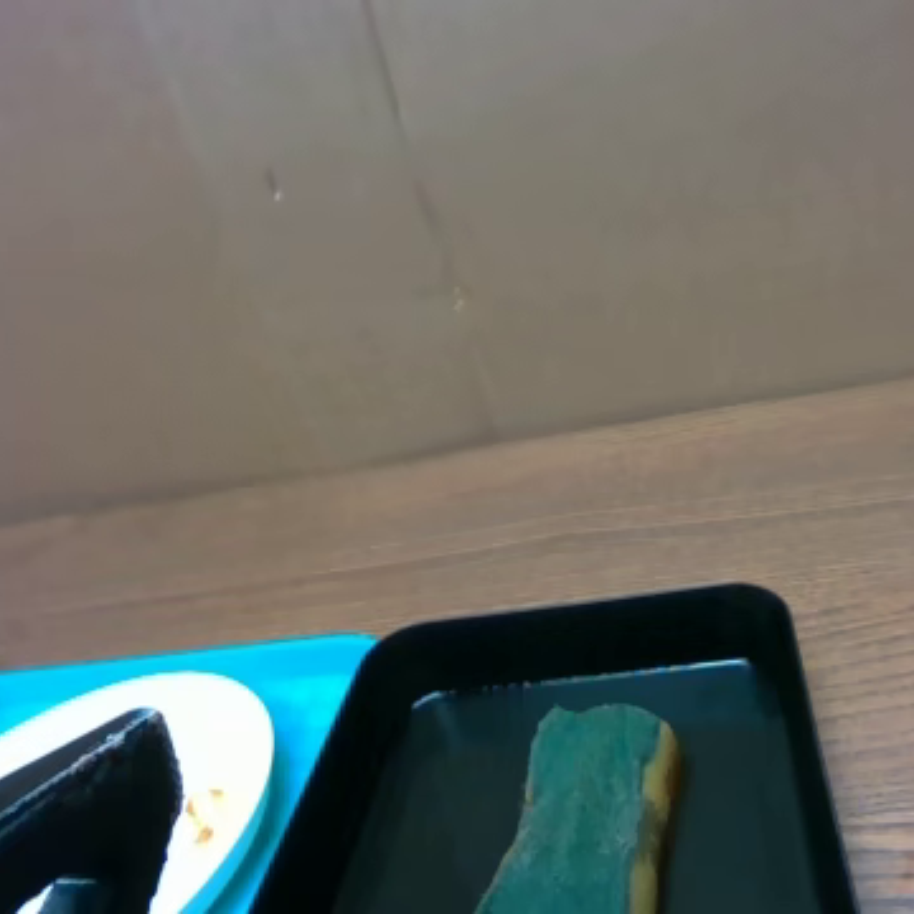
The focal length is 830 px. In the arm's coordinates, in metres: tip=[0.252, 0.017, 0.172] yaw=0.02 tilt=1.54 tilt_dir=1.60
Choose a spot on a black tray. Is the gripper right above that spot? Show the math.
Black tray: at (402, 826)
Where the gripper would land: below the picture
Error right in the picture ≈ -0.107 m
Error up in the picture ≈ 0.153 m
Picture right, in the arm's axes = (cos(yaw), sin(yaw)) = (cos(0.02), sin(0.02)) = (1.000, 0.020)
Picture up, in the arm's axes = (-sin(yaw), cos(yaw)) = (-0.020, 1.000)
Move = error right × picture right + error up × picture up = -0.107 × (1.000, 0.020) + 0.153 × (-0.020, 1.000) = (-0.110, 0.151) m
Target = tip + move = (0.252, 0.017) + (-0.110, 0.151) = (0.142, 0.168) m
Distance to move = √((-0.110)² + 0.151²) = 0.187 m
Lined up (within 0.02 m)? 0.187 ≥ 0.02, so no
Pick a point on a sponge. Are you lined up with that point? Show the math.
Sponge: at (605, 757)
Where the gripper would land: below the picture
Error right in the picture ≈ -0.022 m
Error up in the picture ≈ 0.148 m
Picture right, in the arm's axes = (cos(yaw), sin(yaw)) = (cos(0.02), sin(0.02)) = (1.000, 0.020)
Picture up, in the arm's axes = (-sin(yaw), cos(yaw)) = (-0.020, 1.000)
Move = error right × picture right + error up × picture up = -0.022 × (1.000, 0.020) + 0.148 × (-0.020, 1.000) = (-0.025, 0.148) m
Target = tip + move = (0.252, 0.017) + (-0.025, 0.148) = (0.227, 0.165) m
Distance to move = √((-0.025)² + 0.148²) = 0.150 m
Lined up (within 0.02 m)? 0.150 ≥ 0.02, so no
